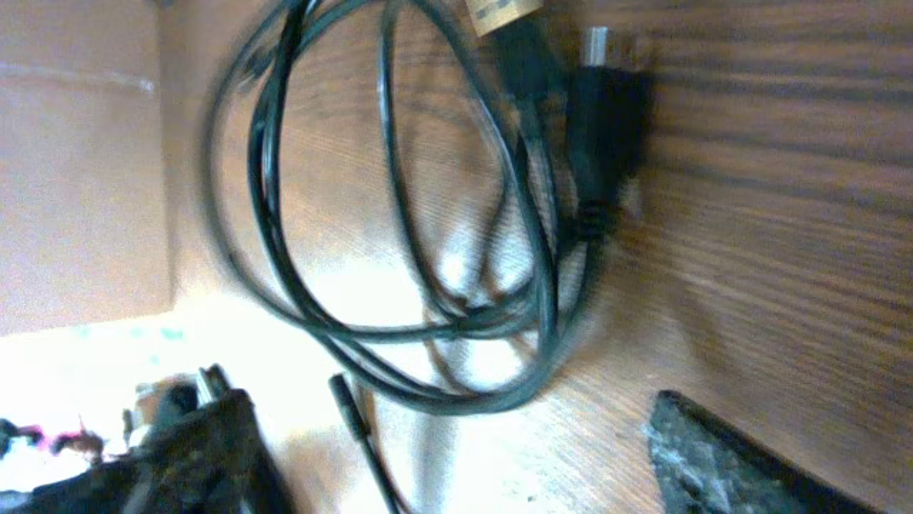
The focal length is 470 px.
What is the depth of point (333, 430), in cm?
30.5
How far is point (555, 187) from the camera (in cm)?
13.8
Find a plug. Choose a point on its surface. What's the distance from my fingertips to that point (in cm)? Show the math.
Where the fingertips would meet: pixel (451, 425), depth ≈ 9.5 cm
Plug: pixel (609, 92), depth ≈ 11.4 cm
Forward = object depth − fingertip depth = 11.4 − 9.5 = 1.9 cm
Right of the fingertips ≈ 3.9 cm
Down from the fingertips ≈ -7.5 cm
Distance = √(forward² + right² + down²) = √(1.9² + 3.9² + (-7.5)²) = 8.7 cm
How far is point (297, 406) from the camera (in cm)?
35.5
